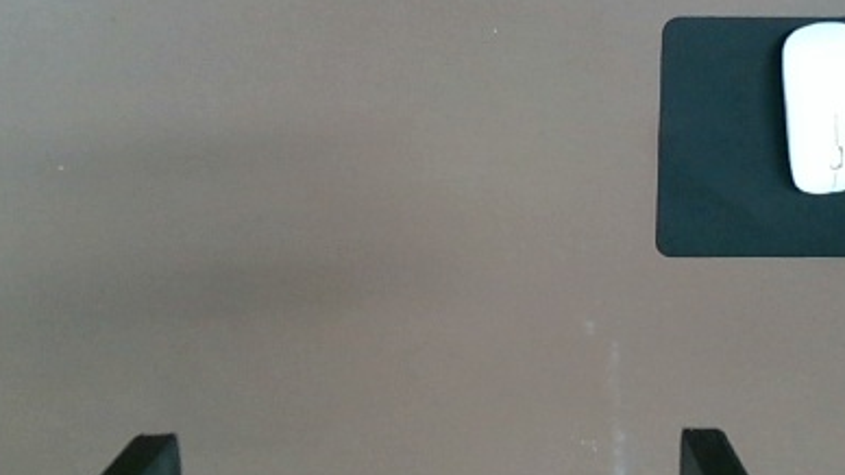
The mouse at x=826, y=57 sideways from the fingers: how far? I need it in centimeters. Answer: right by 22.5 cm
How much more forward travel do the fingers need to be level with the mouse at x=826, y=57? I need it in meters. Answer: ~0.381 m
